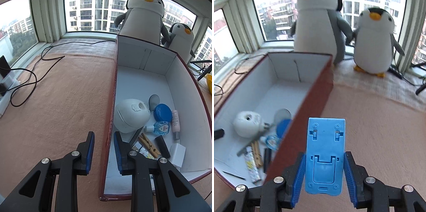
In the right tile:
[INFO] the blue phone stand seen at (325, 154) breadth: 3.4 cm
